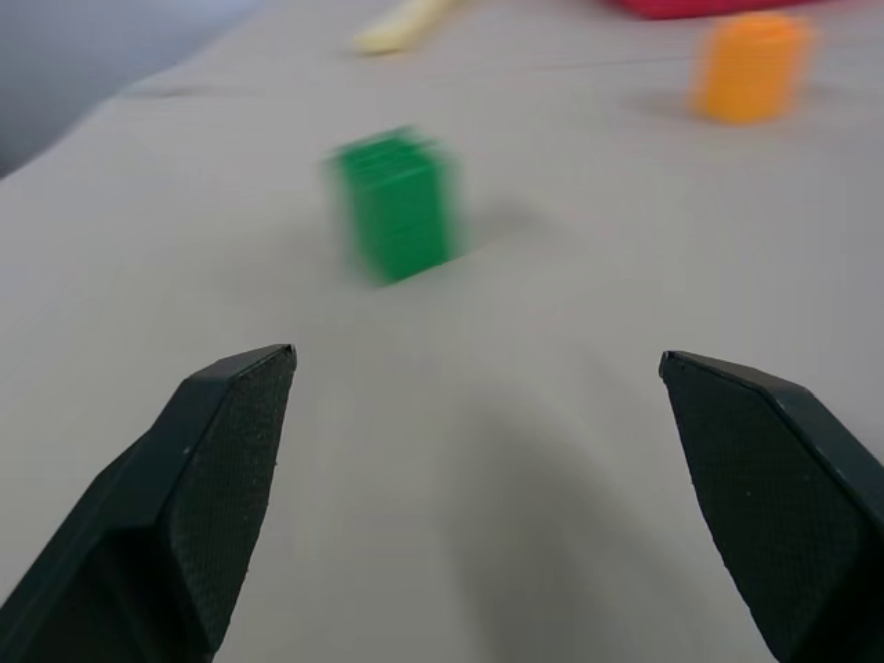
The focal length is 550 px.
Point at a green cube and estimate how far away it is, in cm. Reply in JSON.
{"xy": [398, 206], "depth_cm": 17.5}
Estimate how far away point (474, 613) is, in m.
0.098
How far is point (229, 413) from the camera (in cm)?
7.2
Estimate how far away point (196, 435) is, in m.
0.065
